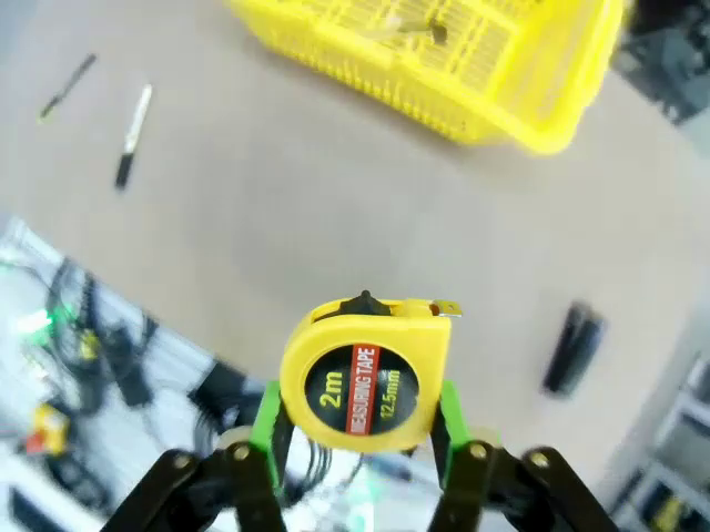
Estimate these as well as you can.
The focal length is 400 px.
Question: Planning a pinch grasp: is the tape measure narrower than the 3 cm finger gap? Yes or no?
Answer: No.

